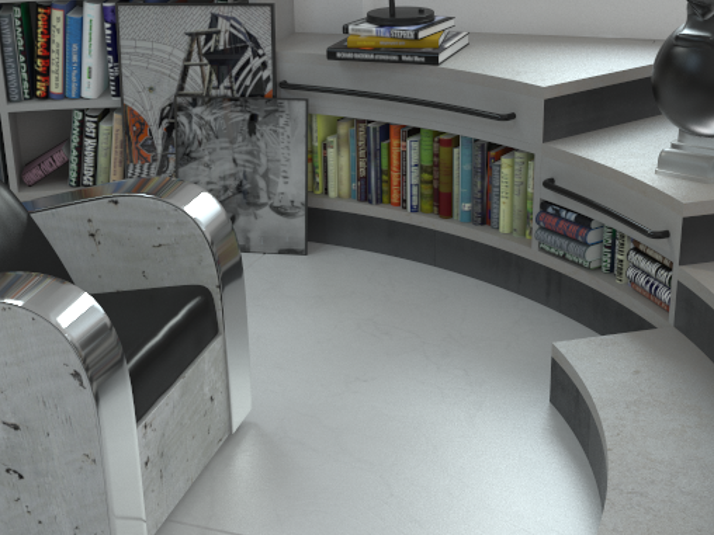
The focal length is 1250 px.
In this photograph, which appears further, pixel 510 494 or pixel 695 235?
pixel 695 235

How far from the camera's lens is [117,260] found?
304cm

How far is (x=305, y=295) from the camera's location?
4069mm

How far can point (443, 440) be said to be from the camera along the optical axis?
3159mm

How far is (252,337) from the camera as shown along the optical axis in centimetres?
377

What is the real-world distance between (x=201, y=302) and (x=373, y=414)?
624 millimetres

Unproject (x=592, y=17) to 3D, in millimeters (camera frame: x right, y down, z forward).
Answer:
(817, -870, 4392)

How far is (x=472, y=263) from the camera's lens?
417 centimetres

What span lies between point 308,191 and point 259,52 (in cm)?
54

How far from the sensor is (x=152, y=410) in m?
2.66

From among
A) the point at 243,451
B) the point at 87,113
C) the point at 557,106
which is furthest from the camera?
the point at 87,113

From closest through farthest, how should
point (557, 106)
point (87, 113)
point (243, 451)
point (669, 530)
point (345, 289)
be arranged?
point (669, 530) < point (243, 451) < point (557, 106) < point (345, 289) < point (87, 113)

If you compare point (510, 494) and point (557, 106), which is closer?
point (510, 494)

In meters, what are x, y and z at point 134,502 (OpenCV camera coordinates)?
(-0.46, 0.49, 2.57)

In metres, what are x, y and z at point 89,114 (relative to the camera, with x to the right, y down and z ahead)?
(-0.99, -0.57, 4.57)

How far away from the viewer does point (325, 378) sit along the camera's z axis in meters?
3.50

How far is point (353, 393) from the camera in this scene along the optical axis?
3.41 m

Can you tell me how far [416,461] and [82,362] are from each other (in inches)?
40.1

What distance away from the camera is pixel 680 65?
331 centimetres

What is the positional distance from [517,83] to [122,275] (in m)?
1.43

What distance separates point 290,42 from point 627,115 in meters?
1.24

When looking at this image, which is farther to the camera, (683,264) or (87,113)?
(87,113)

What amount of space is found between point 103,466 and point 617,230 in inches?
71.9
